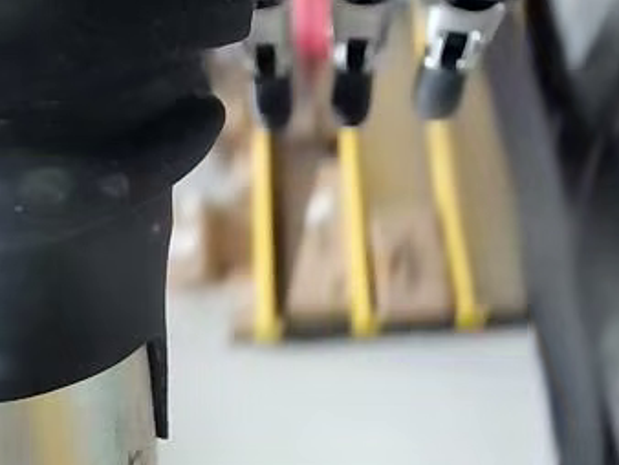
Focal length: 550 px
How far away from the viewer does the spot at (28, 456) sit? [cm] ~7.8 cm
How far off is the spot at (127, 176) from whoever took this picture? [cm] ~6.4 cm
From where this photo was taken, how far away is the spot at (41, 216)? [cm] ~6.1 cm
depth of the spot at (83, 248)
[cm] ~6.7 cm
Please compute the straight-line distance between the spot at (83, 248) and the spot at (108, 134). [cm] ~1.5 cm
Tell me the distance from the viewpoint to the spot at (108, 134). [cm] ~6.2 cm
